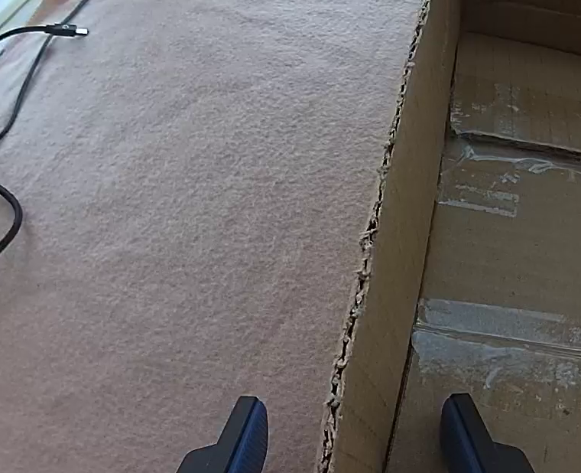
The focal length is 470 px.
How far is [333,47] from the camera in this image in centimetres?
22.1

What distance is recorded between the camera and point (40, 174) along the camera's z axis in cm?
20.9

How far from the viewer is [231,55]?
23.1 centimetres

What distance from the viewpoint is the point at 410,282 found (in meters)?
0.124

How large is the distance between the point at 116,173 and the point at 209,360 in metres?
0.099

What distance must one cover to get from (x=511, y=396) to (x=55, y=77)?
290 millimetres

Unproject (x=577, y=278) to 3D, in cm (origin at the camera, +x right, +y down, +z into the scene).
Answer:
(9.4, 1.2, 13.5)

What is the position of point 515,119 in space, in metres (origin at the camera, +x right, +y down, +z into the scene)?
(0.090, -0.050, 0.173)

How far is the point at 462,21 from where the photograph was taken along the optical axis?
0.677 ft

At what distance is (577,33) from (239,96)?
6.62 inches

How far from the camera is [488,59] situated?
0.196 meters

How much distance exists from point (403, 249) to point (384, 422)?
4.3 centimetres

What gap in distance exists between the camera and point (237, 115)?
20.4 cm

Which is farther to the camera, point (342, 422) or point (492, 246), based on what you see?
point (492, 246)

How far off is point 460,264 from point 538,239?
3.0cm

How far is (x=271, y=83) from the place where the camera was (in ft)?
0.698

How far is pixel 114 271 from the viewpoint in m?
0.171

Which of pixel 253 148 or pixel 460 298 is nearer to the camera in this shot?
pixel 460 298

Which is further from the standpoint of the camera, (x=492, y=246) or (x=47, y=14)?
(x=47, y=14)

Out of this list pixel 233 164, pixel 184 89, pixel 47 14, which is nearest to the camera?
pixel 233 164

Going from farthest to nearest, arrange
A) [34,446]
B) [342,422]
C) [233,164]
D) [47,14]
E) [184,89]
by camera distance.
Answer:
[47,14] → [184,89] → [233,164] → [34,446] → [342,422]

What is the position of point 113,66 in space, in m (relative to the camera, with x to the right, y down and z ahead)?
(-0.103, -0.099, 0.247)

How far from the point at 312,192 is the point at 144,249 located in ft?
0.219
